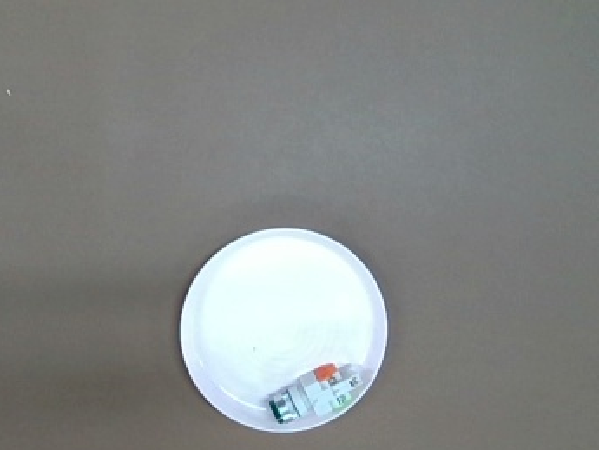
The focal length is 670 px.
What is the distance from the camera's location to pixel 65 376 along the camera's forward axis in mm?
590

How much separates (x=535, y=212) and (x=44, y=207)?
442 mm

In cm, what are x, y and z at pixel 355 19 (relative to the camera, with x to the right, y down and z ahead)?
(4.6, -17.7, 61.1)

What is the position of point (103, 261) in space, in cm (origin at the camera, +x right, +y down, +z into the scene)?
(-17.7, 3.3, 59.2)

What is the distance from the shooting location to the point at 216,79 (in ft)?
1.96

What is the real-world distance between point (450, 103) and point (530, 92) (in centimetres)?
7.1

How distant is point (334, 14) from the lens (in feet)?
2.00

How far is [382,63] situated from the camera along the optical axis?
2.019ft

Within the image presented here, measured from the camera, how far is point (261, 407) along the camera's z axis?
1.989 feet

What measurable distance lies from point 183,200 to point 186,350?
134 mm

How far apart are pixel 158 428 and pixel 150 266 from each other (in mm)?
151

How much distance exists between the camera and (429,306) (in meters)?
0.63

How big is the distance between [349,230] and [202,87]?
0.597 feet

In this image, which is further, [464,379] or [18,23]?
[464,379]

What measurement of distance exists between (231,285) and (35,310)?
0.18 metres

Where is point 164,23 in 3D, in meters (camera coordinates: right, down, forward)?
(-0.119, -0.175, 0.591)

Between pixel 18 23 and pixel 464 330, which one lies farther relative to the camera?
pixel 464 330

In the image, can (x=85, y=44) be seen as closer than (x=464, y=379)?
Yes

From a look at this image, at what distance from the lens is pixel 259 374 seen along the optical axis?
609 mm

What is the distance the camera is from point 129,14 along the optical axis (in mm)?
587

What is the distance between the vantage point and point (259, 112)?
1.981ft
